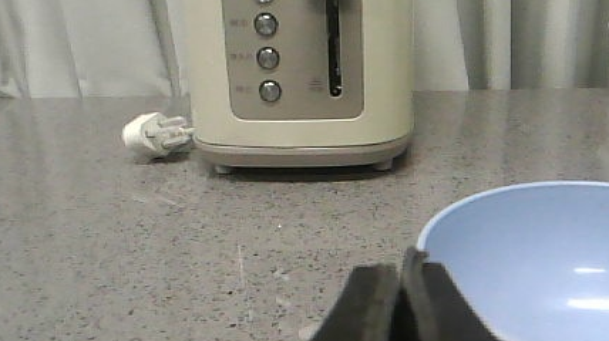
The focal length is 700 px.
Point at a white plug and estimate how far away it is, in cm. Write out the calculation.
Position in the image: (154, 134)
Opposite edges: (157, 112), (157, 157)
Span in pixels = 157 - 112 = 45 px
Actual span ~ 3.2 cm
Distance from the camera = focal length * actual span / span in pixels = 700 * 3.2 / 45 = 49.8 cm
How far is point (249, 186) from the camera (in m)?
0.451
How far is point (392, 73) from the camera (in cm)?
44.1
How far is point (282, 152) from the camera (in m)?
0.443
